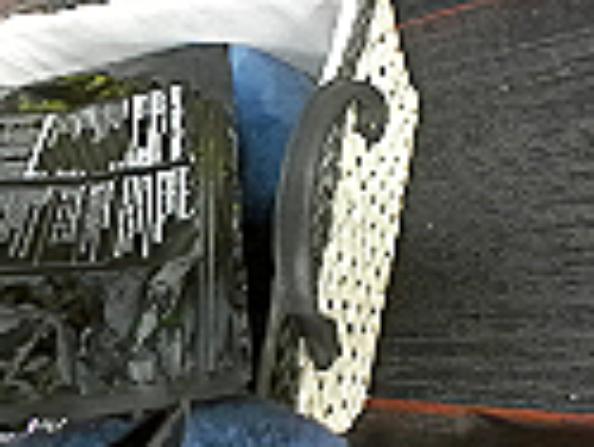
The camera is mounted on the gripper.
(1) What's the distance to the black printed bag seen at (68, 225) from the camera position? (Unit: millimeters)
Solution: 203
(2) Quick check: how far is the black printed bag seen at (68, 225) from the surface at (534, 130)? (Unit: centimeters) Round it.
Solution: 33
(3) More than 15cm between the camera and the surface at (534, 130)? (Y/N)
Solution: Y
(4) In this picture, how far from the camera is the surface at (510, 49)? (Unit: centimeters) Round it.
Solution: 35
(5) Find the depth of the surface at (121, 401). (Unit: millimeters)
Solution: 149
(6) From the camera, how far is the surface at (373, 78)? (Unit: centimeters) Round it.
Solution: 24
